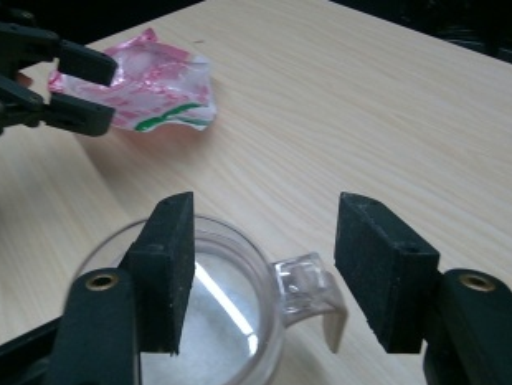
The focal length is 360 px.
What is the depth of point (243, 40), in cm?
46.9
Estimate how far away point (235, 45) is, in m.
0.461
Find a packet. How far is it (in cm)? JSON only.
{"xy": [149, 81], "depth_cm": 33.9}
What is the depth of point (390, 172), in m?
0.300
